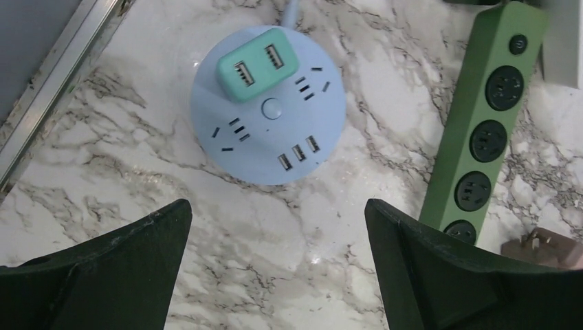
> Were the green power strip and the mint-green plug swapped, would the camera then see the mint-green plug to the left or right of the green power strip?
Right.
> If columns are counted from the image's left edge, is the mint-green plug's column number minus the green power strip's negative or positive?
Negative.
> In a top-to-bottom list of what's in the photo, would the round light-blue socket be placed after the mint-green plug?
Yes.
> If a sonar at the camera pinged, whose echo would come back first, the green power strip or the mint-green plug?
The mint-green plug.
